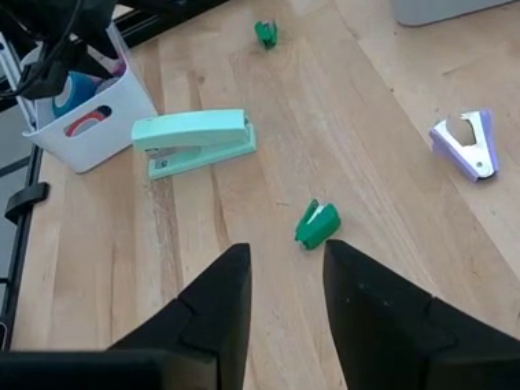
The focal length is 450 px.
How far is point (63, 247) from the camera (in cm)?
46.8
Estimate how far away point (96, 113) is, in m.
0.482
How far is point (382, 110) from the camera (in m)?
0.412
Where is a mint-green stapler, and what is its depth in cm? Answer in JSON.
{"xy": [192, 139], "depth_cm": 42.9}
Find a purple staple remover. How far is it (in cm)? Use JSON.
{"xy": [474, 157], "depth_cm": 33.3}
